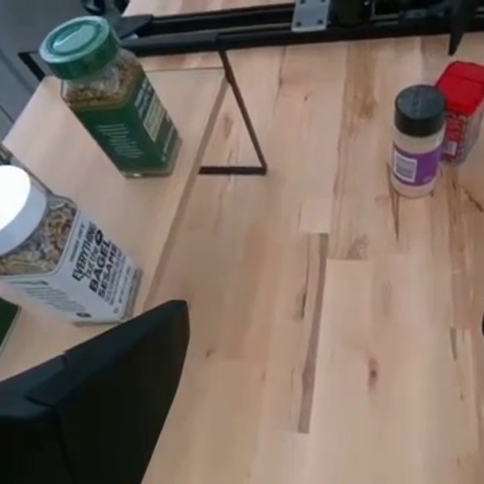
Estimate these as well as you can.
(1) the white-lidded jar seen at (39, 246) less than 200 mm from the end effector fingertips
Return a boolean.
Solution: true
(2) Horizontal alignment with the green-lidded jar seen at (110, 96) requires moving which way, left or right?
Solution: left
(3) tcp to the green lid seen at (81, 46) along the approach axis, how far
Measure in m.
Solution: approx. 0.179 m
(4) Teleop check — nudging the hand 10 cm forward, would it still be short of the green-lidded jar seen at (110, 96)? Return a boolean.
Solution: true
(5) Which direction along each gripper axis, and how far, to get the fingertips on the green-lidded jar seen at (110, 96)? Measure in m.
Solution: 0.127 m to the left, 0.051 m up, 0.188 m forward
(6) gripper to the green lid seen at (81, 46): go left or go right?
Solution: left
